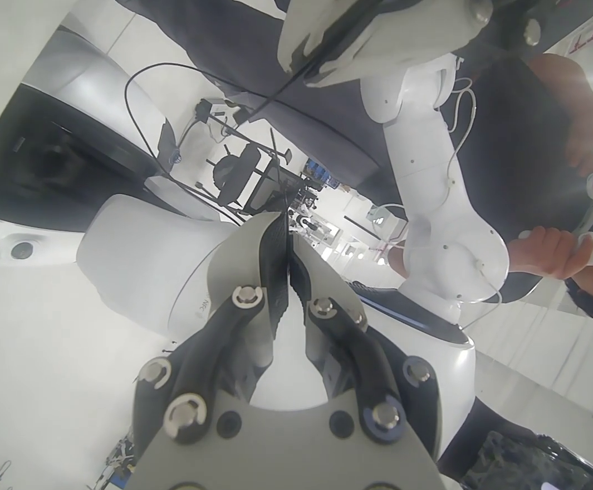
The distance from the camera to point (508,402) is 436.2 cm.
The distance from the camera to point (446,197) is 39.4 cm.
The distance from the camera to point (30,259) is 63.9 cm.
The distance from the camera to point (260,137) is 205.6 cm.
